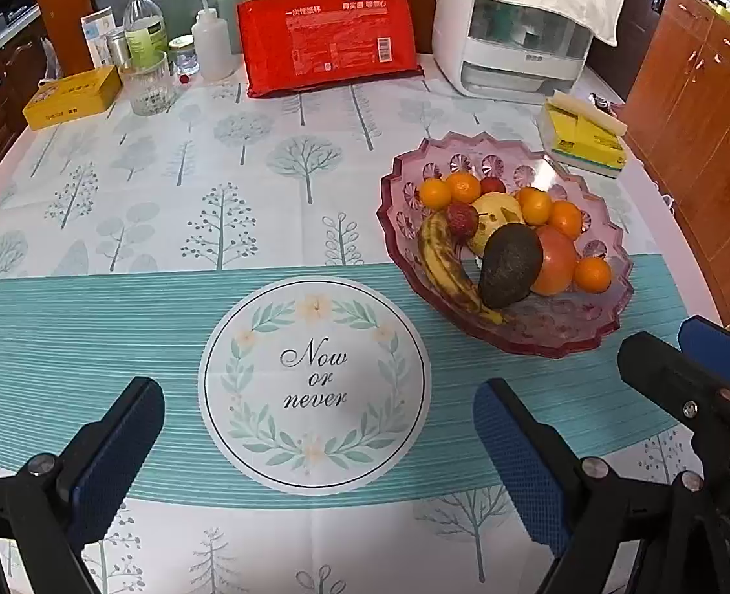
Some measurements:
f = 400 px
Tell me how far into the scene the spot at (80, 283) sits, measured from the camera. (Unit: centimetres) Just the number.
35.7

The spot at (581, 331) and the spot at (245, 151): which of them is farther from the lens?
spot at (245, 151)

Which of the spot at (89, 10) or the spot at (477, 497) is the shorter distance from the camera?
spot at (477, 497)

